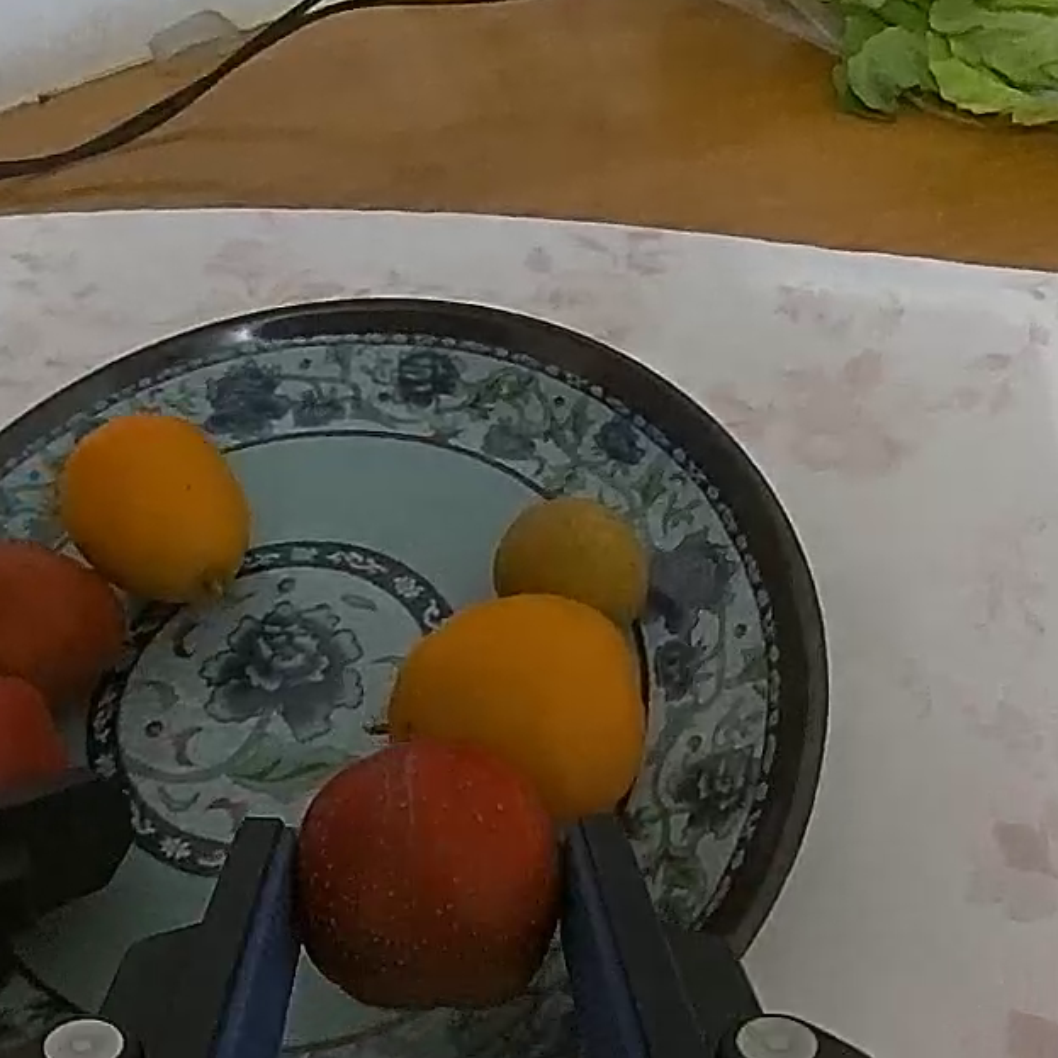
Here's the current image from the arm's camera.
The estimated width of the red fruit at (430, 851) is 3 centimeters.
The camera sees the blue patterned plate at a depth of 21 centimeters.
